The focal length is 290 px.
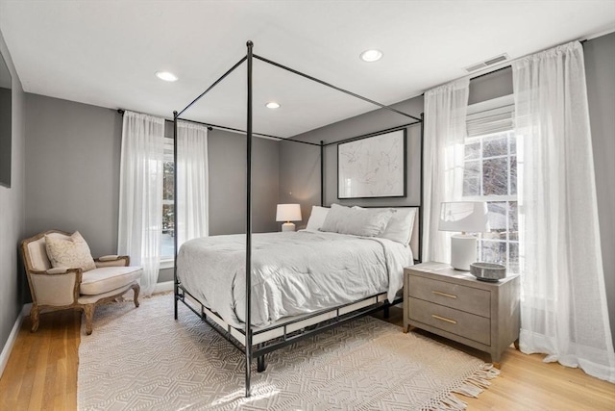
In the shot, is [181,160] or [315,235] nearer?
[315,235]

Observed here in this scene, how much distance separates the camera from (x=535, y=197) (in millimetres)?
2287

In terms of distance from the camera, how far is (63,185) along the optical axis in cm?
335

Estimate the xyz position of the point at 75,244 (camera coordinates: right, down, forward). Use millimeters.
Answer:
(-2475, 420, 3078)

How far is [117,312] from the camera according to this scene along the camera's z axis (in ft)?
10.4

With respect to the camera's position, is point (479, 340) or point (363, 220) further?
point (363, 220)

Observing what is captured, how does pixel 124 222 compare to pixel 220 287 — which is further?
pixel 124 222

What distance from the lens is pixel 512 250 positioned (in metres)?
2.58

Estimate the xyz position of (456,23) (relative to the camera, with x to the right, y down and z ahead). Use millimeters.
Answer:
(1005, -1221, 1940)

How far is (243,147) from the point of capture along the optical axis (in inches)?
188

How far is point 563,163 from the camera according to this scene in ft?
7.12

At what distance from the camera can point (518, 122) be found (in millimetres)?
2391

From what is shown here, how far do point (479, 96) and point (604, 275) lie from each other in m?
1.74

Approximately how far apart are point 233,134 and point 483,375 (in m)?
4.33

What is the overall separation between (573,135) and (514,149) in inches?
19.4

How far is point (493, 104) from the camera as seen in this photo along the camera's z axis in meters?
2.66

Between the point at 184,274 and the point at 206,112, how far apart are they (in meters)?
2.15

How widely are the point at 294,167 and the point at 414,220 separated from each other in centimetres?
242

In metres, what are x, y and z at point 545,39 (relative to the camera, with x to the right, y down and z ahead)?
(1.76, -1.22, 2.14)

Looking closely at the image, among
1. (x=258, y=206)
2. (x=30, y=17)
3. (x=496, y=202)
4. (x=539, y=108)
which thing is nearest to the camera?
(x=30, y=17)

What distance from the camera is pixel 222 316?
1.99m

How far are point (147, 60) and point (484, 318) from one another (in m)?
3.36

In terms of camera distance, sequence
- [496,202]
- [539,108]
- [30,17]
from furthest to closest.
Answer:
[496,202]
[539,108]
[30,17]
